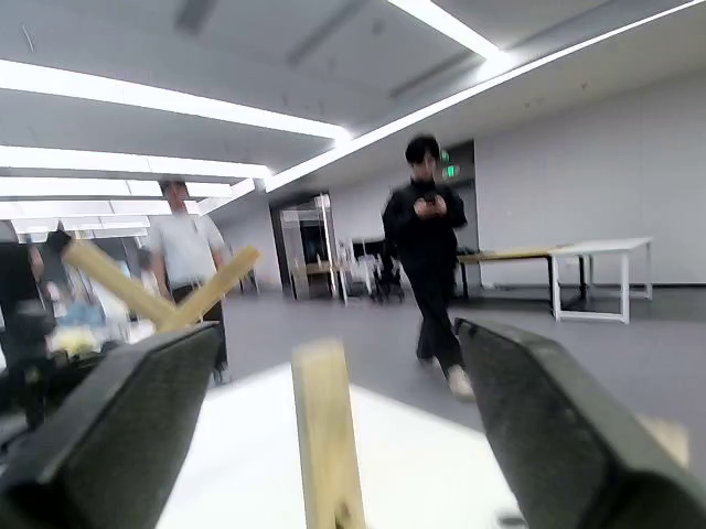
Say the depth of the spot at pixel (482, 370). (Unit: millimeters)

Around 85 mm.

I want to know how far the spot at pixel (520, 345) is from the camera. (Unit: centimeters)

Roughly 7.2 cm from the viewpoint.

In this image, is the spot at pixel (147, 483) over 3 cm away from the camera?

Yes.

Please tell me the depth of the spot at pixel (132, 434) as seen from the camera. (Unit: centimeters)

I'd say 6.0 cm.

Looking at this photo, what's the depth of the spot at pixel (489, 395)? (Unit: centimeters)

Somewhere near 8.2 cm.

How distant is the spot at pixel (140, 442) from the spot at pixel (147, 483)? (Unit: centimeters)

It's about 0.9 cm.

